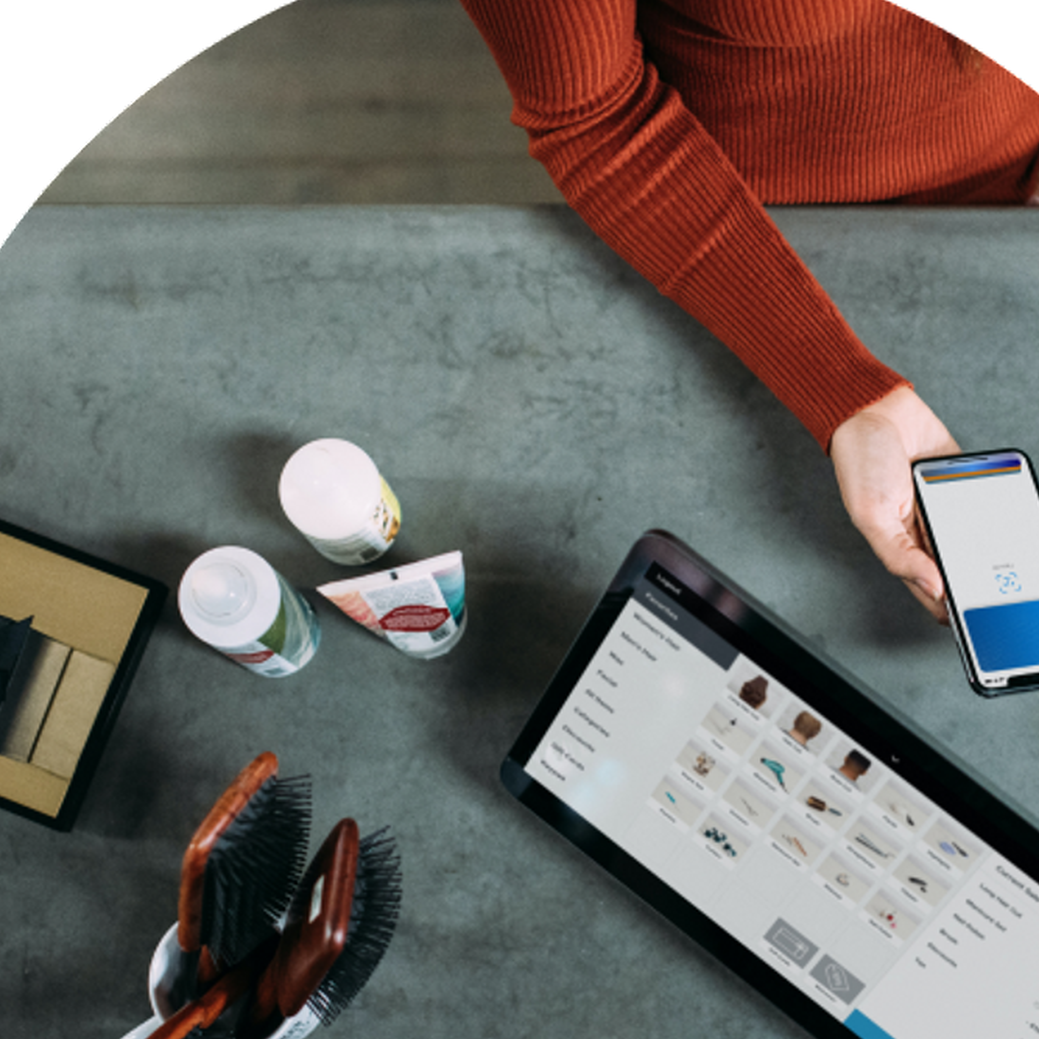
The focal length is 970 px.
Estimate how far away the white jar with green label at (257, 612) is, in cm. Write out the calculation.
Edges: (187, 568), (315, 653)
Actual size ≈ 11.6 cm
Apparent size = √((315 - 187)² + (653 - 568)²) = 154 px
Depth = focal length × actual size / apparent size = 970 × 11.6 / 154 = 73.1 cm
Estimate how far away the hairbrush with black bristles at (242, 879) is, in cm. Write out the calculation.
Edges: (276, 764), (174, 999)
Actual size ≈ 19.1 cm
Apparent size = √((276 - 174)² + (999 - 764)²) = 256 px
Depth = focal length × actual size / apparent size = 970 × 19.1 / 256 = 72.4 cm
